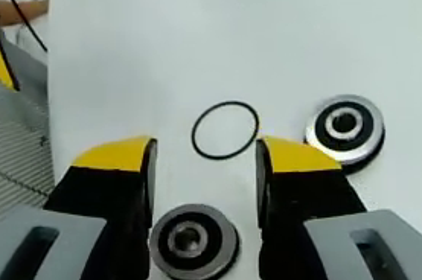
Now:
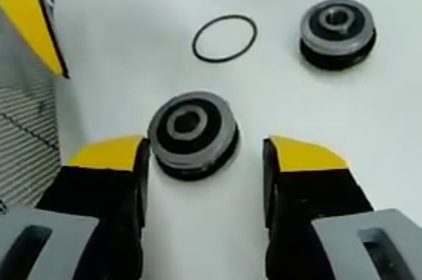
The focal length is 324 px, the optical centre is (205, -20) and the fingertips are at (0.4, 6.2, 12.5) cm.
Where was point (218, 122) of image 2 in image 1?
[219, 238]
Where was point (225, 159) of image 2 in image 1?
[227, 270]
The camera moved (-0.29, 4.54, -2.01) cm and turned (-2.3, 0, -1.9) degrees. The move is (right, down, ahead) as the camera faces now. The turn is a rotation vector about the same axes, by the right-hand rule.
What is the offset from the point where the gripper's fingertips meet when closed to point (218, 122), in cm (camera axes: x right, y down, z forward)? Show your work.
Same point in image 1: (219, 238)
Lens distortion: too large to triangulate
Depth by eye ~ 13.1 cm
Right of the camera ~ 0.6 cm
Down from the camera ~ 6.2 cm
From the fingertips = (right, down, depth) - fingertips = (0.6, 6.2, 13.1) - (0.4, 6.2, 12.5) = (0.2, 0.0, 0.6) cm
Would the fingertips close on that exact spot? maybe
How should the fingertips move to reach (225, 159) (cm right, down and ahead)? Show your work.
Same point in image 1: (227, 270)
Lens distortion: too large to triangulate
Depth by eye ~ 12.3 cm
Right of the camera ~ 0.9 cm
Down from the camera ~ 7.7 cm
From the fingertips = (right, down, depth) - fingertips = (0.9, 7.7, 12.3) - (0.4, 6.2, 12.5) = (0.5, 1.5, -0.2) cm
Would the fingertips close on that exact spot? maybe
